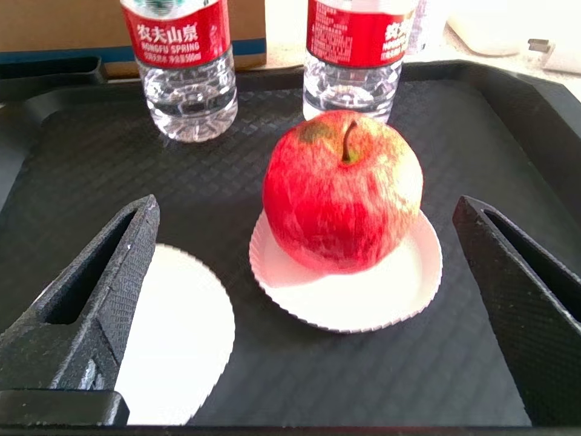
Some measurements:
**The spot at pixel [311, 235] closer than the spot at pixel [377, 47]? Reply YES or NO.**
YES

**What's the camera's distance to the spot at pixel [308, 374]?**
The depth of the spot at pixel [308, 374] is 18.6 cm.

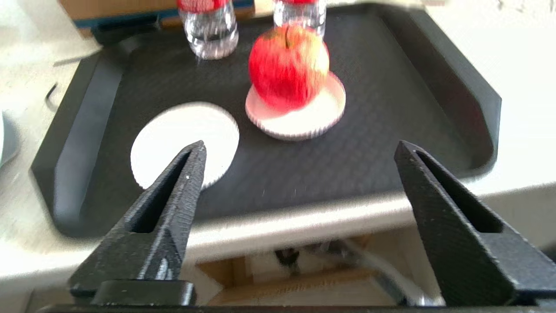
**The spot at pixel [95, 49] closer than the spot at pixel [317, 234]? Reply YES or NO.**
NO

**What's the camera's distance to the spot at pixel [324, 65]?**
The depth of the spot at pixel [324, 65] is 25.8 cm.

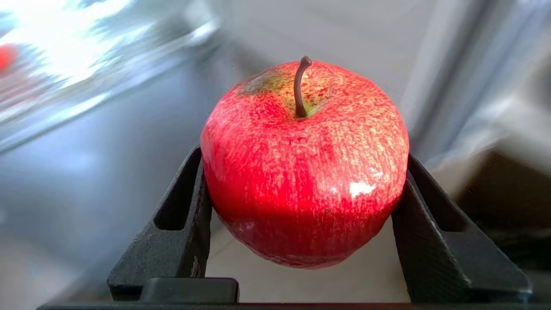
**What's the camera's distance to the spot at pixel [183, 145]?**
The depth of the spot at pixel [183, 145] is 78.9 cm.

